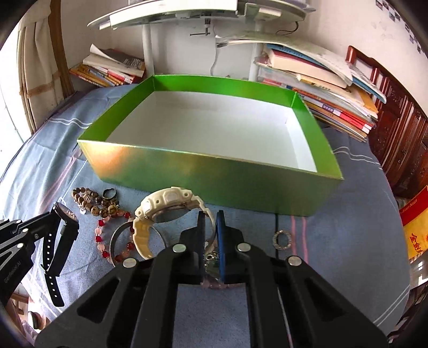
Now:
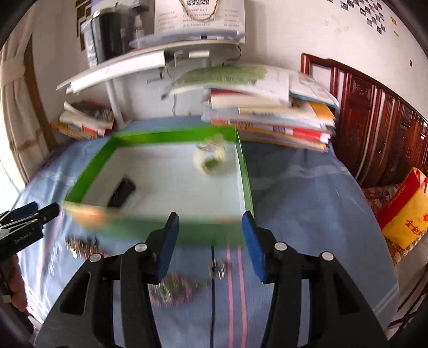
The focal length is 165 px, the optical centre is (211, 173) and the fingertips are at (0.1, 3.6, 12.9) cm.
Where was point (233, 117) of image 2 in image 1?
[290, 83]
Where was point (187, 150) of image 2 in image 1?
[239, 104]
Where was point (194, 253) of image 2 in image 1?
[254, 218]
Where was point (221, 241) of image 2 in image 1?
[285, 210]
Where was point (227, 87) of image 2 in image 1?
[292, 51]
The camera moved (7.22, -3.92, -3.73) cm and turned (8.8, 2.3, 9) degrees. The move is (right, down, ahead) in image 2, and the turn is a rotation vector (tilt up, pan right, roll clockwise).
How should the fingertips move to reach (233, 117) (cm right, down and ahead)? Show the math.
In image 1: (290, 83)
Lens distortion: too large to triangulate
Depth by eye: about 33.4 cm
Right of the camera: about 4.7 cm
Down from the camera: about -11.9 cm
From the fingertips = (right, down, depth) - fingertips = (4.7, -11.9, 33.4) - (0.1, 3.6, 12.9) = (4.6, -15.5, 20.5) cm
If I closed now, would that point be between the fingertips? no
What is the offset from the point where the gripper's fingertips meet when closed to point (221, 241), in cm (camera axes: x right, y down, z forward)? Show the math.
In image 1: (285, 210)
Lens distortion: too large to triangulate
Depth by eye: about 19.0 cm
Right of the camera: about 1.2 cm
Down from the camera: about 8.2 cm
From the fingertips = (right, down, depth) - fingertips = (1.2, 8.2, 19.0) - (0.1, 3.6, 12.9) = (1.1, 4.6, 6.1) cm
If I closed now, would that point be between the fingertips? no
